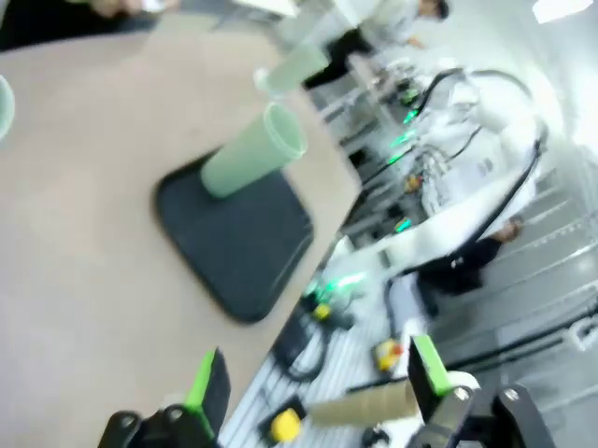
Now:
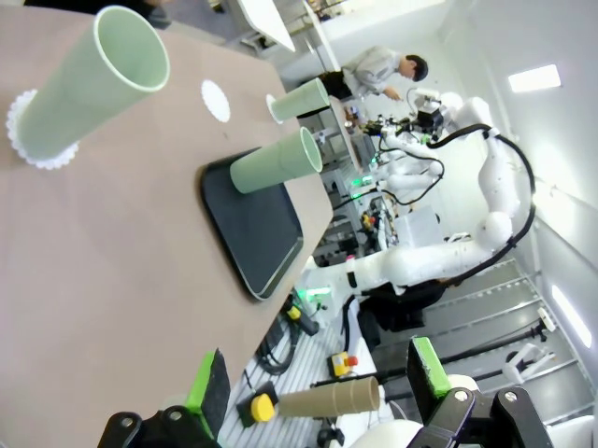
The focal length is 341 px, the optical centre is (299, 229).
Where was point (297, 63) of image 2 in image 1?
[316, 27]
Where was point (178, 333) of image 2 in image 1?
[139, 385]
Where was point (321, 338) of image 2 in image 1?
[362, 328]
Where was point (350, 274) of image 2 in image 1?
[382, 255]
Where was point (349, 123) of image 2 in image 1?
[377, 80]
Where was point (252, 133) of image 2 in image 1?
[235, 119]
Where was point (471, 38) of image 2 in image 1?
out of view
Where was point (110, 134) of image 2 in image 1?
[30, 176]
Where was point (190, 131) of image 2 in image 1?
[140, 140]
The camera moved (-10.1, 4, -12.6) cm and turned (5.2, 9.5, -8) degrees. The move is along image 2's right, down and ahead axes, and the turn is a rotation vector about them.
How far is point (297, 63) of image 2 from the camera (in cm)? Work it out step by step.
Match in image 1: (316, 27)
Lens distortion: too large to triangulate
Depth: about 390.7 cm
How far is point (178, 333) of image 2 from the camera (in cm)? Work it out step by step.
Match in image 1: (139, 385)
Lens distortion: too large to triangulate
Depth: about 39.8 cm
